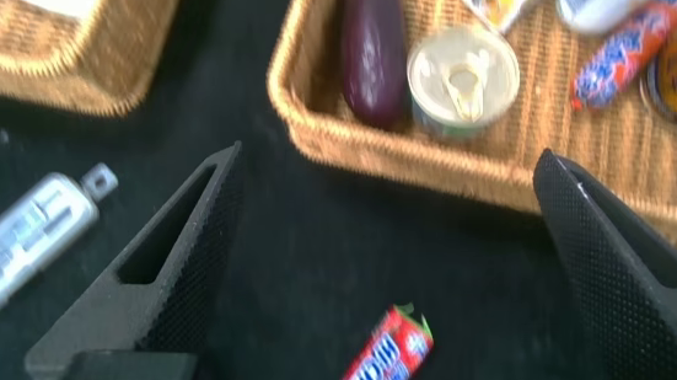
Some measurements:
Depth estimate for the long red candy stick pack @ x=386, y=364, please. Use metres. Format: JSON Answer: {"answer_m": 0.229}
Depth estimate for the can @ x=463, y=64, please. Use metres. Format: JSON Answer: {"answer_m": 0.244}
How wide is the can @ x=463, y=64, for grasping purposes? Use metres. Format: JSON Answer: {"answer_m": 0.065}
